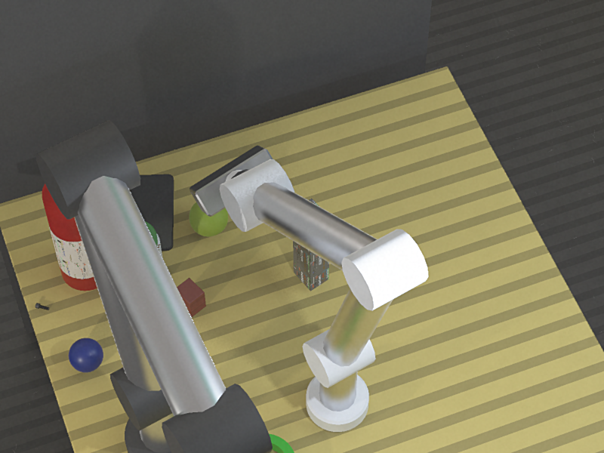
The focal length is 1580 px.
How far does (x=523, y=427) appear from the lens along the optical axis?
2536 millimetres

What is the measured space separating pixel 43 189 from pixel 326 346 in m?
0.528

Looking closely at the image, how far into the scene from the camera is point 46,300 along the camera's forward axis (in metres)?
2.668

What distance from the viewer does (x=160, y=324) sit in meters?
1.946

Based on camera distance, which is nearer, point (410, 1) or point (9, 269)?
point (410, 1)

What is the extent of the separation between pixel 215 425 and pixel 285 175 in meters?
0.478

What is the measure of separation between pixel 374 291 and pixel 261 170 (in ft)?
1.109

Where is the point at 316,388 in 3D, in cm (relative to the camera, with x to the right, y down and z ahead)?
(2.4, 26.0, 253.7)

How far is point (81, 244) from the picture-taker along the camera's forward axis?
255.8cm

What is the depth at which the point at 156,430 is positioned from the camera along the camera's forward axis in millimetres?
2410

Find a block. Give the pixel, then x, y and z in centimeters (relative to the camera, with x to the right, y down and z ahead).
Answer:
[192, 296], at (-18.2, 11.6, 261.5)

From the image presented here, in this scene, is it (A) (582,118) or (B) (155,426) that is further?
(A) (582,118)

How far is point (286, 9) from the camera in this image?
2805 millimetres

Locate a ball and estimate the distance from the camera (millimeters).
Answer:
[85,355], 2551 millimeters

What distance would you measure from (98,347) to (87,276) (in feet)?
0.452

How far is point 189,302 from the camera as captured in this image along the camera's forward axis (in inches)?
102.71

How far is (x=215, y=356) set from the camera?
260.8 cm

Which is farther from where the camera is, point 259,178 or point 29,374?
point 29,374

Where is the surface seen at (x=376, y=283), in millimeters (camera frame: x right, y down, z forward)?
(94, 72, 1999)
